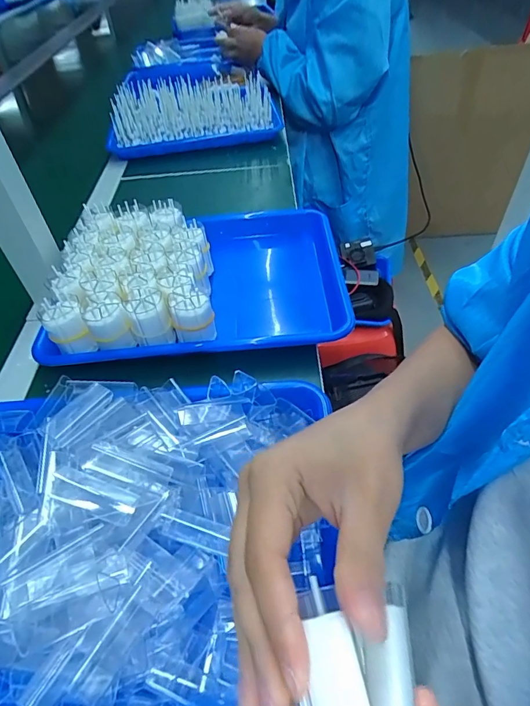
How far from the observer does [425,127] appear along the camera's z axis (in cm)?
133.6

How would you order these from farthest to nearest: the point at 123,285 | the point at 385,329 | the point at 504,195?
the point at 504,195 > the point at 385,329 > the point at 123,285

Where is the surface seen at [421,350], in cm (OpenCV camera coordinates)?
(12.6, -0.2, 34.5)

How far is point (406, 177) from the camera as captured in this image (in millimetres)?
1121

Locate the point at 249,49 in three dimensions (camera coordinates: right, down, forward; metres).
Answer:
(-0.039, -0.750, 1.058)

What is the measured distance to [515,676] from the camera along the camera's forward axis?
0.283 meters

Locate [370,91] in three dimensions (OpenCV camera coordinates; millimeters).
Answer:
(219, -542, 887)

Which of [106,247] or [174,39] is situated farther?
[174,39]

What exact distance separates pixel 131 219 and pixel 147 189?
267 mm

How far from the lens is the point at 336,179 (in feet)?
3.442

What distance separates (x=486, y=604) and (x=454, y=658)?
7.2 cm

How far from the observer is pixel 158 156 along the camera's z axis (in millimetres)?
777

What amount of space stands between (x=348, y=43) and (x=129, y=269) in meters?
0.697

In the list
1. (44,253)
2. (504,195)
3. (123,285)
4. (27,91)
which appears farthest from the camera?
(27,91)

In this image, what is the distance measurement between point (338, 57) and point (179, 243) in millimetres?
623

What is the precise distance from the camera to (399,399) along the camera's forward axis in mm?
242

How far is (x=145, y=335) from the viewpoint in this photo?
42.7 centimetres

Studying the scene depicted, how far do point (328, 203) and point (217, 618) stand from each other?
0.992 m

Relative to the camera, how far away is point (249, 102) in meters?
0.812

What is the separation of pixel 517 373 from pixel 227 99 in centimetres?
78.9

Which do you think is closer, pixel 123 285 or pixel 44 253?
pixel 123 285

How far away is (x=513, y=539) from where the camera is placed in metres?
0.267

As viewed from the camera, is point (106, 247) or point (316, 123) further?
point (316, 123)
